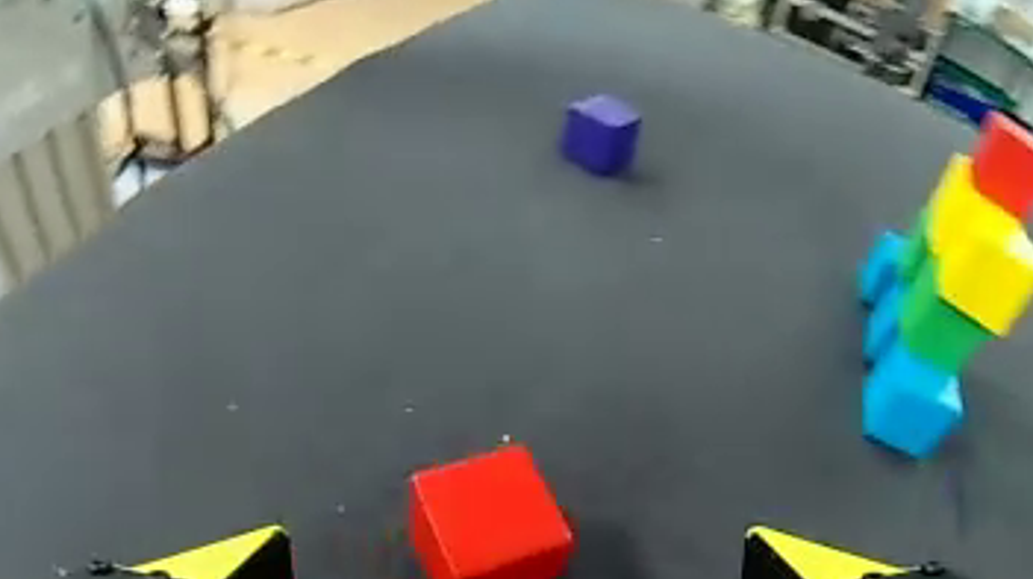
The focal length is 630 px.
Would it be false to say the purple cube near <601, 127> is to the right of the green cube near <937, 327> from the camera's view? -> yes
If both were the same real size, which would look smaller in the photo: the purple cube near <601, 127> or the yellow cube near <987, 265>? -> the purple cube
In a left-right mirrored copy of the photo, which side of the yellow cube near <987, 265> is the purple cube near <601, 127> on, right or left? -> right
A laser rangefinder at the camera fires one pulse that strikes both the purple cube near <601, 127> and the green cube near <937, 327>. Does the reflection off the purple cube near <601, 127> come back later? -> yes
